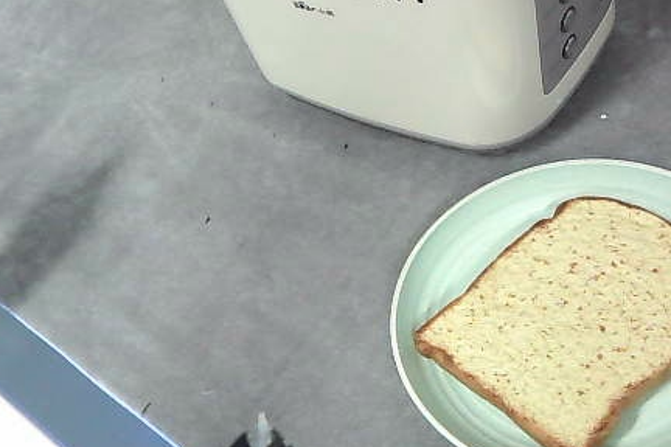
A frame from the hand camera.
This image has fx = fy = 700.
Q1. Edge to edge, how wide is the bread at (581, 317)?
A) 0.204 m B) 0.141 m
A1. B) 0.141 m

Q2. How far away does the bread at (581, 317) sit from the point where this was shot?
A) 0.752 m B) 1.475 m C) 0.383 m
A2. C) 0.383 m

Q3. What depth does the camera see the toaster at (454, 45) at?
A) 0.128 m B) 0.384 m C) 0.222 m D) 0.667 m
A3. B) 0.384 m

